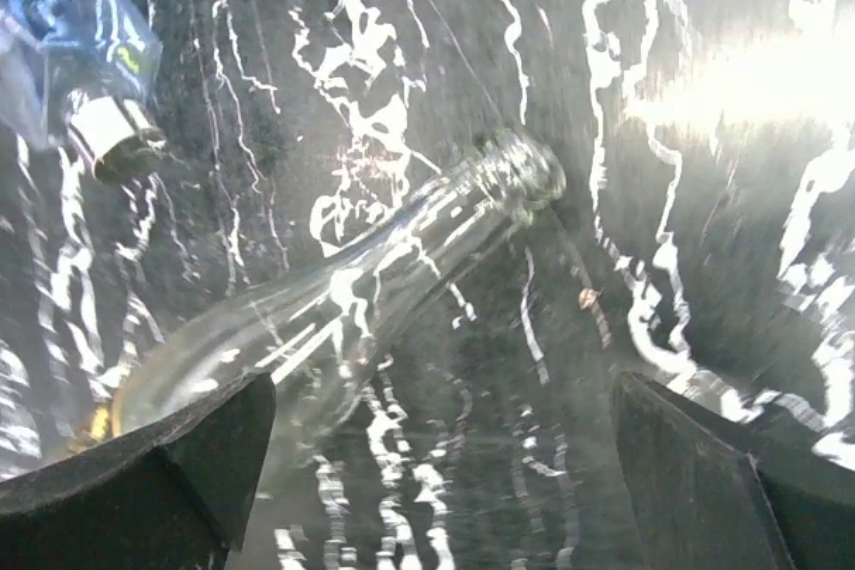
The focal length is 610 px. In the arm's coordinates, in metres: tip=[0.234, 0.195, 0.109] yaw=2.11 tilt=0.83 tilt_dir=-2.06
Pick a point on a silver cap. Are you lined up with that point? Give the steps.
Silver cap: at (110, 123)
Going straight down, the gripper lands at: (567, 313)
Gap right in the picture: about -0.178 m
Gap up in the picture: about 0.075 m
Picture right, in the arm's axes = (cos(yaw), sin(yaw)) = (cos(2.11), sin(2.11)) = (-0.513, 0.858)
Picture up, in the arm's axes = (-sin(yaw), cos(yaw)) = (-0.858, -0.513)
Move = gap right * picture right + gap up * picture up = -0.178 * (-0.513, 0.858) + 0.075 * (-0.858, -0.513) = (0.027, -0.191) m
New position = tip + move = (0.234, 0.195) + (0.027, -0.191) = (0.261, 0.004) m
Length of the move = sqrt(0.027^2 + (-0.191)^2) = 0.193 m
Lined up (within 0.02 m)? 0.193 >= 0.02, so no
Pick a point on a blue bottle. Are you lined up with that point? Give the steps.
Blue bottle: at (55, 61)
Going straight down, the gripper lands at: (567, 313)
Gap right in the picture: about -0.218 m
Gap up in the picture: about 0.103 m
Picture right, in the arm's axes = (cos(yaw), sin(yaw)) = (cos(2.11), sin(2.11)) = (-0.513, 0.858)
Picture up, in the arm's axes = (-sin(yaw), cos(yaw)) = (-0.858, -0.513)
Move = gap right * picture right + gap up * picture up = -0.218 * (-0.513, 0.858) + 0.103 * (-0.858, -0.513) = (0.023, -0.240) m
New position = tip + move = (0.234, 0.195) + (0.023, -0.240) = (0.257, -0.045) m
Length of the move = sqrt(0.023^2 + (-0.240)^2) = 0.241 m
Lined up (within 0.02 m)? 0.241 >= 0.02, so no
